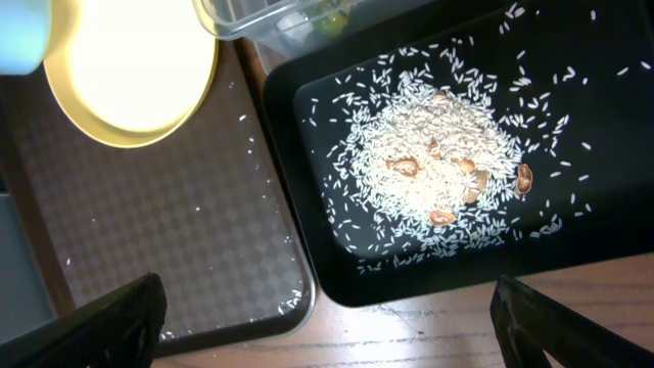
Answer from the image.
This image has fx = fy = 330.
In a straight line, how far is the yellow plate at (133, 55) from the fingertips? I need it in metres. Number only. 0.318
In a straight line, how far is the black tray at (605, 45) from the fingertips? I need it in metres. Number only. 0.257
